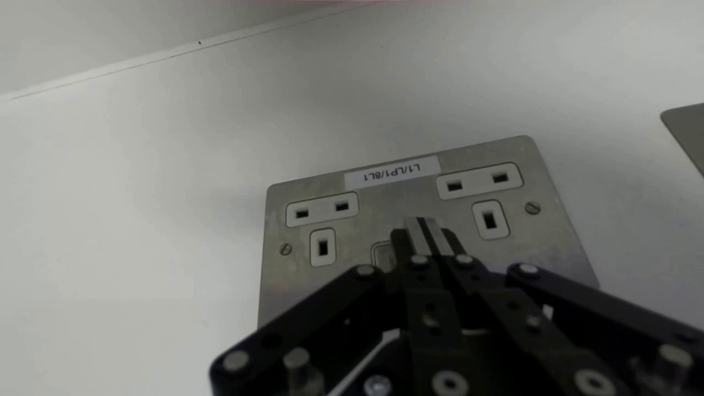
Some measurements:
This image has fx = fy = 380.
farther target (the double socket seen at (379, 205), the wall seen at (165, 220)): the wall
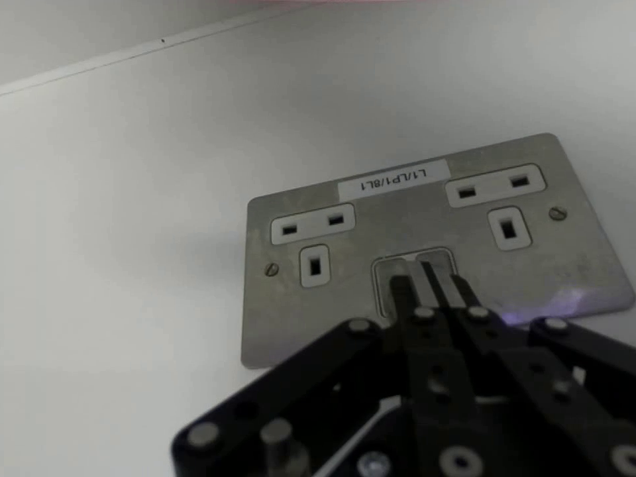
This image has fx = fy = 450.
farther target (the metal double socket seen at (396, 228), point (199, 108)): point (199, 108)
